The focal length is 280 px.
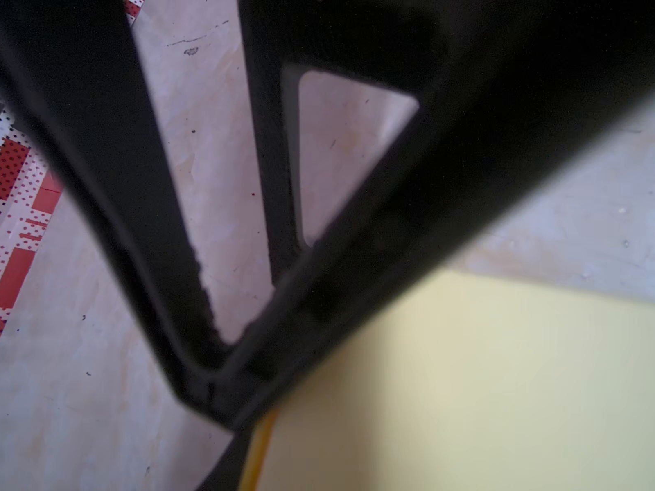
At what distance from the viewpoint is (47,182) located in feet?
1.167

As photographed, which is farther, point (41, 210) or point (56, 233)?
point (41, 210)

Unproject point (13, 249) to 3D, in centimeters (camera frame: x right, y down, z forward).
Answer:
(-38.3, 0.5, 33.4)

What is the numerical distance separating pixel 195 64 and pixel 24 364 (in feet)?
1.022

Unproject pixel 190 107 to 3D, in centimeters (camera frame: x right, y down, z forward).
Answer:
(-13.0, -12.2, 26.0)

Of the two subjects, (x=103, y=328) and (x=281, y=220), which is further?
(x=103, y=328)

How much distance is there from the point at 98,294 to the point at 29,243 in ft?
0.690

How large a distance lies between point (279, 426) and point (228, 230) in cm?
15.5

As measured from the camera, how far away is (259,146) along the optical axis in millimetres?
74

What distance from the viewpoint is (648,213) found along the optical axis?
111mm

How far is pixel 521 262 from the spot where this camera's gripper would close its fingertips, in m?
0.101

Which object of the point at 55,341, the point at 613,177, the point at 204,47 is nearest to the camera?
the point at 613,177

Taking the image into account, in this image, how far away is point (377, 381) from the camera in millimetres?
70

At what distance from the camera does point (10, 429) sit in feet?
0.771

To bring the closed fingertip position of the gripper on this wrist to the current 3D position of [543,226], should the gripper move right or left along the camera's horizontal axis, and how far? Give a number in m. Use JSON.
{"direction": "right", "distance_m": 0.097}

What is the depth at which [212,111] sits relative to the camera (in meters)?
0.244

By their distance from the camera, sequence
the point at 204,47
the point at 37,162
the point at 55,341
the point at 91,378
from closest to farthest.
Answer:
the point at 91,378 < the point at 55,341 < the point at 204,47 < the point at 37,162

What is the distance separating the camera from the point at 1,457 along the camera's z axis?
0.230 meters

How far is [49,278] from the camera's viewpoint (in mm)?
277

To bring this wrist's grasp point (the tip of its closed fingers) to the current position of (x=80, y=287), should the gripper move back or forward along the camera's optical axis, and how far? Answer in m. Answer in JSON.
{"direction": "forward", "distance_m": 0.157}

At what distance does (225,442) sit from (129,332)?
0.116 meters

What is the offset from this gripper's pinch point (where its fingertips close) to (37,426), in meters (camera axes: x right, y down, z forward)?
(-0.233, 0.087, 0.128)

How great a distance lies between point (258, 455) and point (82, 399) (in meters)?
0.227

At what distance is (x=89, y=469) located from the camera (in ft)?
0.619

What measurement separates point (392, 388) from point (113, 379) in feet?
0.742

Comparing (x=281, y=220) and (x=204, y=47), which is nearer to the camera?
(x=281, y=220)

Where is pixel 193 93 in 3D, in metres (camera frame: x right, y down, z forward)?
(-0.129, -0.136, 0.264)
